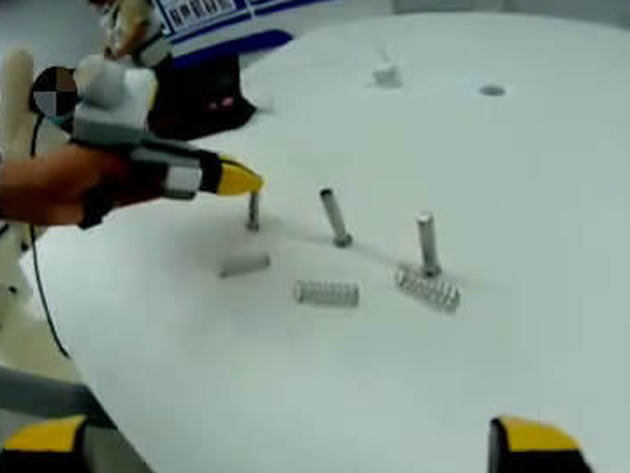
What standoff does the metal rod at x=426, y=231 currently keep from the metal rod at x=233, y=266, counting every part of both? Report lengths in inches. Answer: 5.5
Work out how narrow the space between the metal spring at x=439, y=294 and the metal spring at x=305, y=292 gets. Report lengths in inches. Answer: 1.2
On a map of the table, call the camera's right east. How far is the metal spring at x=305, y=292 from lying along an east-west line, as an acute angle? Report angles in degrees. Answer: 13
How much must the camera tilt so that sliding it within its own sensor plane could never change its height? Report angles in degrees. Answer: 50
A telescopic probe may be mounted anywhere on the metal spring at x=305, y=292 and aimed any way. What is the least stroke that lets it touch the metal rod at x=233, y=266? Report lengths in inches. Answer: 2.1
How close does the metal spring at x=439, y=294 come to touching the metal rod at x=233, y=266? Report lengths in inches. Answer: 4.8
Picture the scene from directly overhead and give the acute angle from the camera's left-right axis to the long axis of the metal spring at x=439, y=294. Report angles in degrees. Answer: 44
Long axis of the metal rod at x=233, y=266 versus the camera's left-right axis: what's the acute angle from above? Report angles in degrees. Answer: 1
